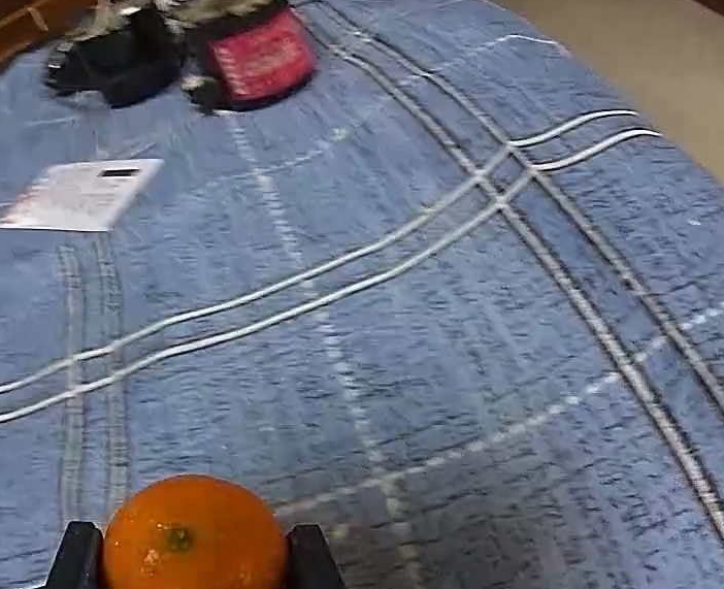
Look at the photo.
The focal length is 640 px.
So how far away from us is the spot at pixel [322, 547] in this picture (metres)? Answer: I'd estimate 0.100 metres.
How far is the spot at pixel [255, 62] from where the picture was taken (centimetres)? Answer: That's 29.6 centimetres.
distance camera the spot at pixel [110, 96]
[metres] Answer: The spot at pixel [110, 96] sits about 0.352 metres away.
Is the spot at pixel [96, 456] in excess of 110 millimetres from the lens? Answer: yes
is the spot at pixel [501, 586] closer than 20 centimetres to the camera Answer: yes
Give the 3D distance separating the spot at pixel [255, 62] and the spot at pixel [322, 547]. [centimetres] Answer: My estimate is 25.4 centimetres.
